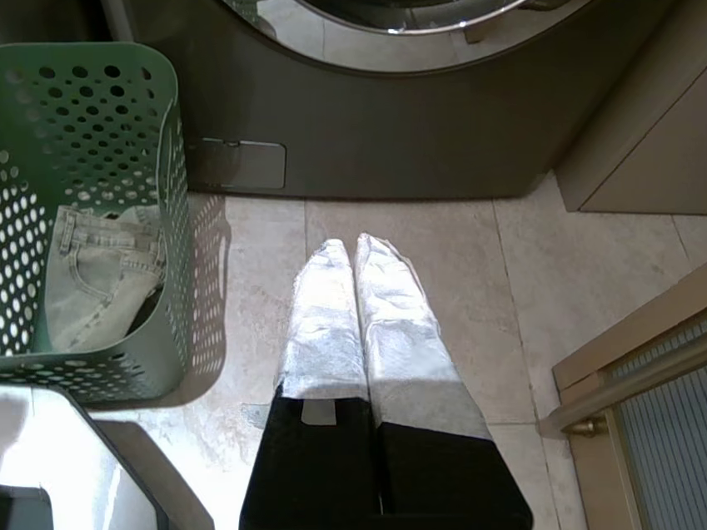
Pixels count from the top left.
<question>Which is farther away in this picture, the green perforated laundry basket located at (30,217) or the sliding door track located at (688,350)?</question>
<answer>The green perforated laundry basket.</answer>
<question>How far into the scene is the beige cabinet located at (704,101), counting from the camera (m)?</question>
<answer>0.773 metres.</answer>
<question>Tell me the distance from the camera to the spot at pixel (526,298). Use m.</question>
<answer>0.903 metres.</answer>
<question>Need depth of the spot at pixel (8,255) from the camera. Use m.</question>
<answer>0.687 metres.</answer>
<question>Estimate how far from the lens the spot at pixel (699,65) is. Use m.</question>
<answer>0.724 metres.</answer>
<question>farther from camera: the spot at pixel (591,520) or the spot at pixel (420,31)?</question>
<answer>The spot at pixel (591,520).</answer>
<question>How much greater is the camera distance to the spot at pixel (432,209) than to the spot at pixel (252,361) (m)?</question>
<answer>0.174 metres.</answer>
